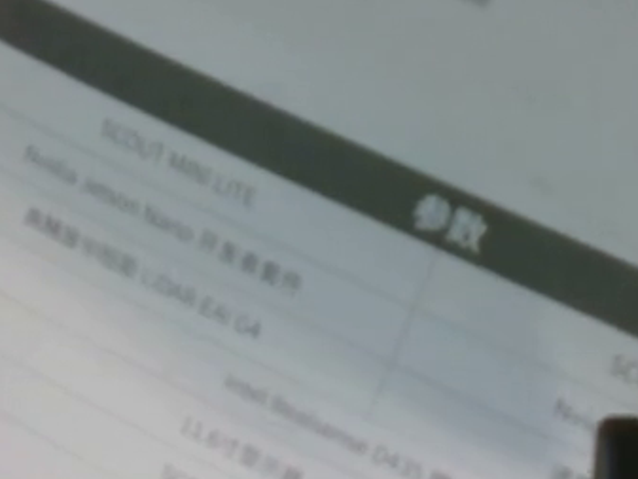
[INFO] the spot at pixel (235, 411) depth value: 15.6 cm.
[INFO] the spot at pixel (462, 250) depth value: 14.1 cm.
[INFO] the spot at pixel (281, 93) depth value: 14.7 cm.
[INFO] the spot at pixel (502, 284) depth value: 14.0 cm.
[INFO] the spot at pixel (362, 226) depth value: 14.5 cm.
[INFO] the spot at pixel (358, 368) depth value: 14.8 cm.
